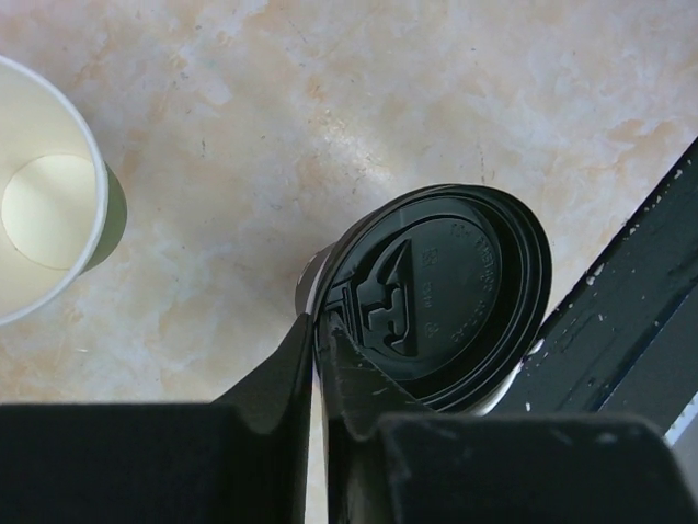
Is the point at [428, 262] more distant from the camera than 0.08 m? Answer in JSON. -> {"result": true}
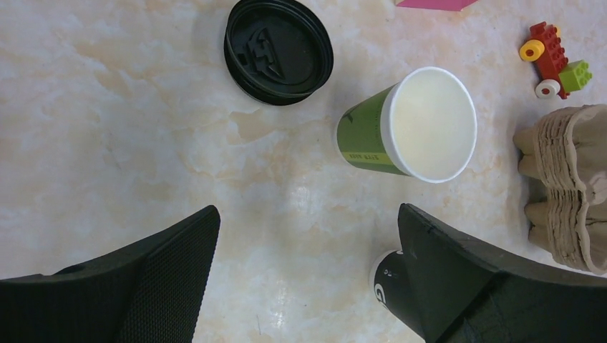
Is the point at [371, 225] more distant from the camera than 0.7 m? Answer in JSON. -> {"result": false}
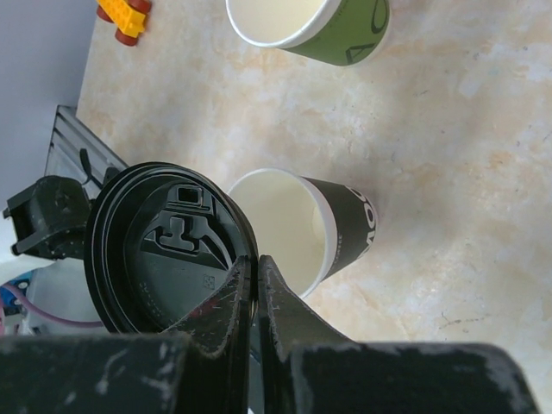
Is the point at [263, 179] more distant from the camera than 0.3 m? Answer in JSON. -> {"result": false}
